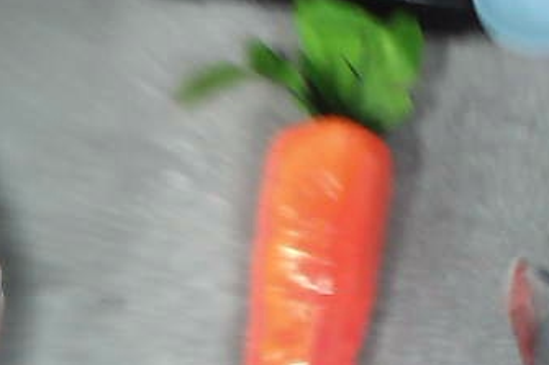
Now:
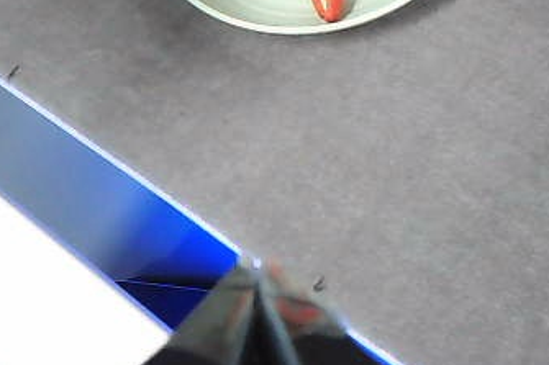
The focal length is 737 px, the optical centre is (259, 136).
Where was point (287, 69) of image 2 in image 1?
out of view
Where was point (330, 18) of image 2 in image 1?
out of view
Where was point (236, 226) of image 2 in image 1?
out of view
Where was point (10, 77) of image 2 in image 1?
out of view
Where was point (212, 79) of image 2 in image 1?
out of view
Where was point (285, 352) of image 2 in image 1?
on the gripper
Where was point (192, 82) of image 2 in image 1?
out of view
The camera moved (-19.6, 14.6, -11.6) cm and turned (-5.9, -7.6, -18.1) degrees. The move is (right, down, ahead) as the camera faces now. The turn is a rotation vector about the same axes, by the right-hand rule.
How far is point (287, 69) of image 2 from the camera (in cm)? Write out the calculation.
Same point in image 1: out of view, so can't triangulate
Depth by eye ≈ 39.2 cm
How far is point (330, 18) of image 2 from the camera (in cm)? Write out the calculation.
Same point in image 1: out of view, so can't triangulate
Depth by eye ≈ 37.5 cm
